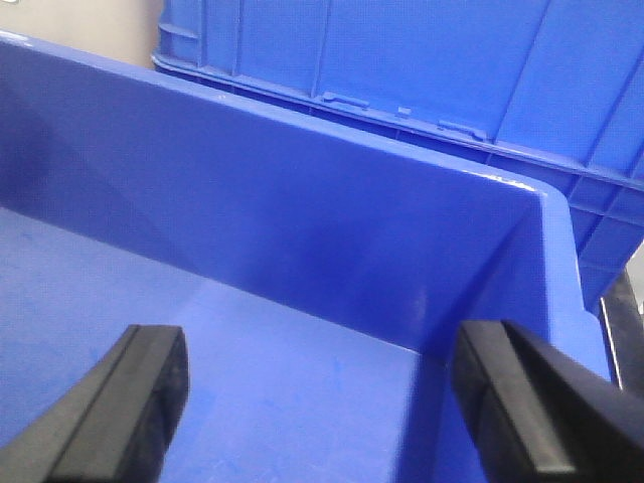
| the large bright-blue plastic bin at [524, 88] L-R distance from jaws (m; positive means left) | -0.144 |
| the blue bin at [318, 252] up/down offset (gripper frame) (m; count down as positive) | 0.087 |
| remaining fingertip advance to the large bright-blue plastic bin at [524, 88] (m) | 0.255 |
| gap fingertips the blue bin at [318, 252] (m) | 0.265 |
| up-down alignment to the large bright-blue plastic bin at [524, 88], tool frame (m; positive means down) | -0.035 |
